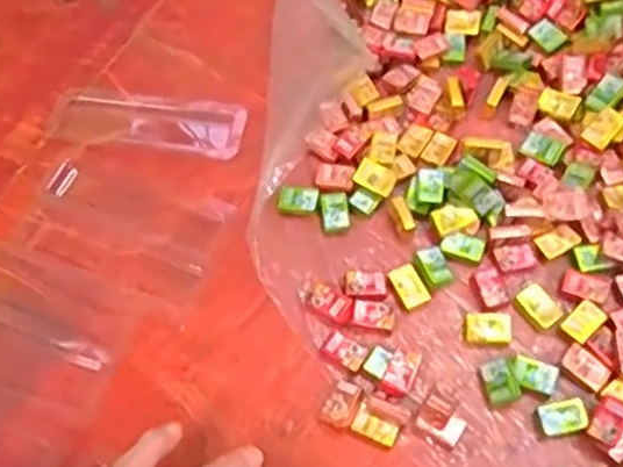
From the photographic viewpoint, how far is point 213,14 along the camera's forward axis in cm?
56.8

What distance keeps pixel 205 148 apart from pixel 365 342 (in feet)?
0.585

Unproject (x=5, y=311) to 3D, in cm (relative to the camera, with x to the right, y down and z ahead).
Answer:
(-19.4, 5.0, 44.6)

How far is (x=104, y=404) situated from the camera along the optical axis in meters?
0.410

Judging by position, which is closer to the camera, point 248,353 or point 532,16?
point 248,353

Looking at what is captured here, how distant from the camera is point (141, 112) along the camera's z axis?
510 mm

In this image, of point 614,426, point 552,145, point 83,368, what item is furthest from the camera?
point 552,145

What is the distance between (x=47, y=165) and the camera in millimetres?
496

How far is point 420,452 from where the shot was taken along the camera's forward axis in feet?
1.289

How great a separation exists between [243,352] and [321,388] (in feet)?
0.169

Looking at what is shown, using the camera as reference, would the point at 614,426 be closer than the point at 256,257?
Yes

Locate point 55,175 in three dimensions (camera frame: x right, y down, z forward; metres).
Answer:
(-0.177, -0.040, 0.485)

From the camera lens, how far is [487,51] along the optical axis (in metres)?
0.511

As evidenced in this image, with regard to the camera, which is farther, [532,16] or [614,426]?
[532,16]

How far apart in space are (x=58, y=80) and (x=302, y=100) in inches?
7.95

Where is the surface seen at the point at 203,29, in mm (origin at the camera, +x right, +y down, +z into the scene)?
(-85, -161, 559)

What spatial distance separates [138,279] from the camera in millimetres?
455

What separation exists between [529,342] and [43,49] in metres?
0.420

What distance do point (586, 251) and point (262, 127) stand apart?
226mm

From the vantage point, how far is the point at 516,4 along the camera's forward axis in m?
0.524

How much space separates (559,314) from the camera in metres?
0.422

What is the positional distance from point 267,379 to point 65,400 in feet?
0.390

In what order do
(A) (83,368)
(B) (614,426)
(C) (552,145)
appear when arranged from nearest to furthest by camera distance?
(B) (614,426)
(A) (83,368)
(C) (552,145)
